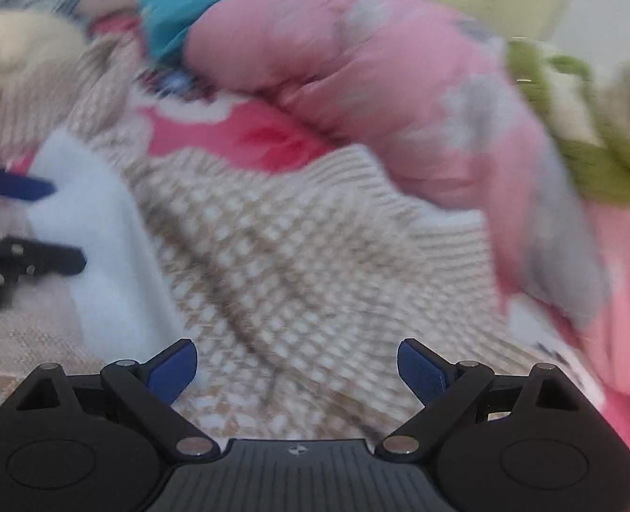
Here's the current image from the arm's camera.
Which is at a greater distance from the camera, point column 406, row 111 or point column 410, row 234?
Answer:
Point column 406, row 111
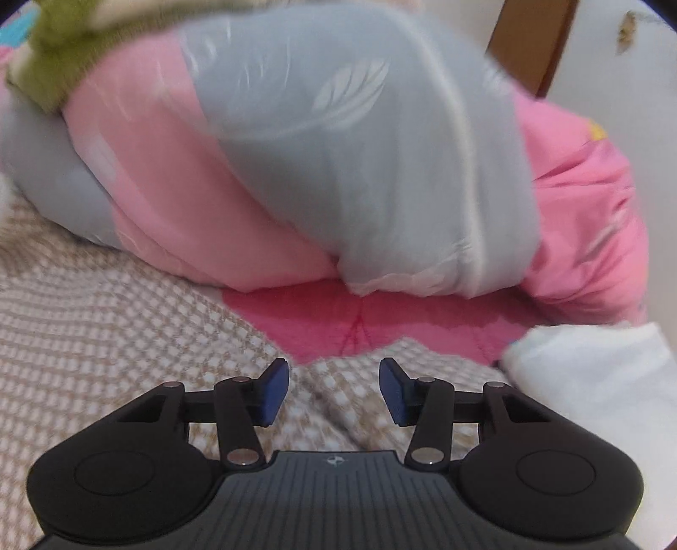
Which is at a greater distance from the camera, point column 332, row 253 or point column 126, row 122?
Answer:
Point column 332, row 253
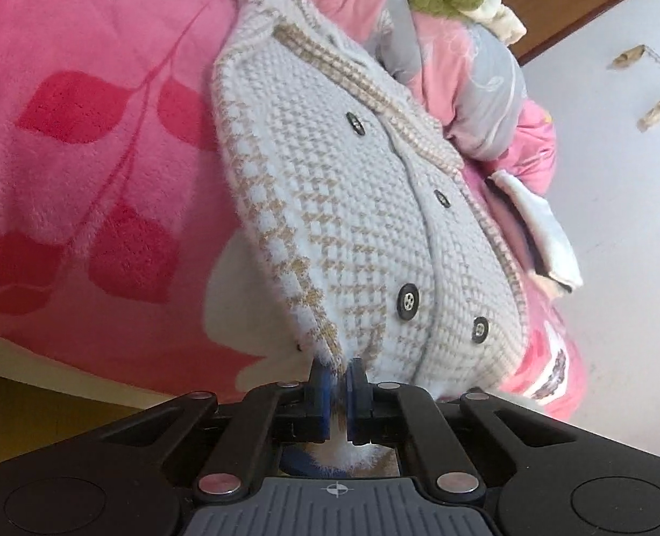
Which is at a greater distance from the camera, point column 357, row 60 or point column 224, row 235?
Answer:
Point column 357, row 60
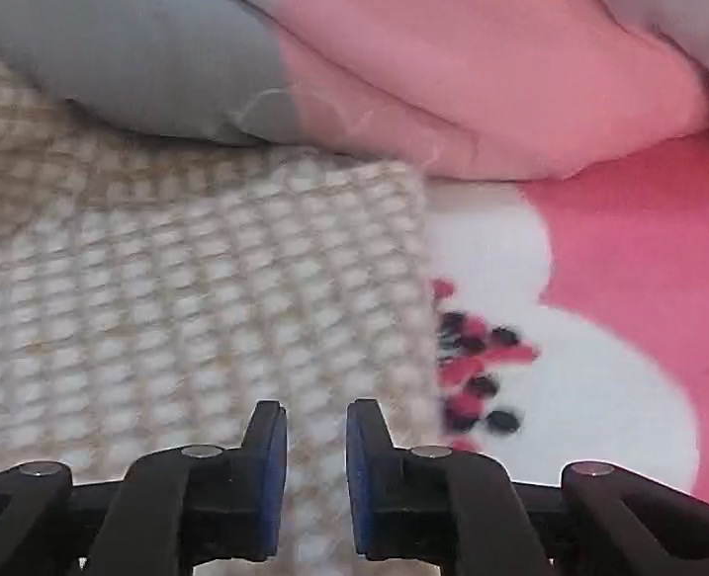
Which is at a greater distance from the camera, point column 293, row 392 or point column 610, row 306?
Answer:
Point column 610, row 306
